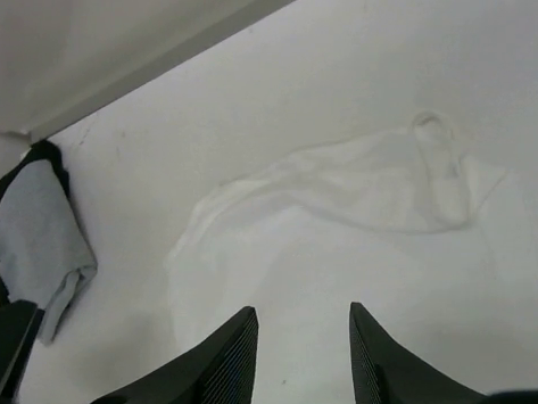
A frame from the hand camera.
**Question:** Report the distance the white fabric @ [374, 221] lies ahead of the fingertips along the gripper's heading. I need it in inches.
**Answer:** The white fabric @ [374, 221]: 5.4 in.

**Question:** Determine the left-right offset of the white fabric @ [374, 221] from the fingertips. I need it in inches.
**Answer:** Probably 1.8 in to the right.

